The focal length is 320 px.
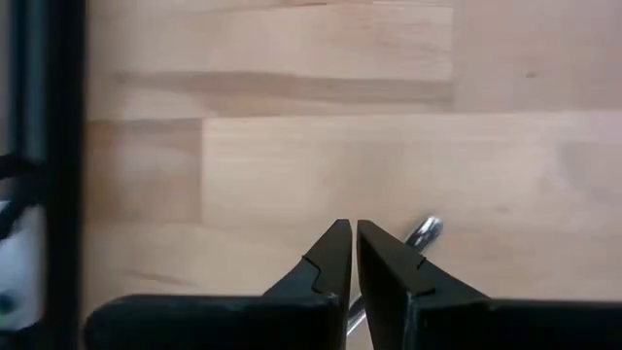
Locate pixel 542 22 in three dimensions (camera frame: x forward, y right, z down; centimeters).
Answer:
(13.5, 9.9, -6.7)

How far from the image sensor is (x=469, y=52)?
13.8 cm

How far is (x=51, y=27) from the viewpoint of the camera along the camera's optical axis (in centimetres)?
14.8

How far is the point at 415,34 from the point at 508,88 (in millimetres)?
47

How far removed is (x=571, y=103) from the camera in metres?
0.133

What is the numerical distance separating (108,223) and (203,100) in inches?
3.03

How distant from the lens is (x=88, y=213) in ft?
0.511

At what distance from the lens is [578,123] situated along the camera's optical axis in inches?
5.21

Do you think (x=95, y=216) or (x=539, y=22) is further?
(x=95, y=216)

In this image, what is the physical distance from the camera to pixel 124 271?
0.153m

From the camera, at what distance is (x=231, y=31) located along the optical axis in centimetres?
14.9

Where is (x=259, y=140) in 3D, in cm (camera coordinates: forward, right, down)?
(14.7, -2.6, -1.7)

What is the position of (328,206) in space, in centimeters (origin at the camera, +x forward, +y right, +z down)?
(14.3, 0.6, 1.3)

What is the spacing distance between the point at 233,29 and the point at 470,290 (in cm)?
14.5

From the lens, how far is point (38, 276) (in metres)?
0.139

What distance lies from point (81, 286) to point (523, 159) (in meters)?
0.216

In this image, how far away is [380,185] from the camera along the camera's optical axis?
141 mm

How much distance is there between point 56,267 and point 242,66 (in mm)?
128

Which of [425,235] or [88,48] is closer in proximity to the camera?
[425,235]
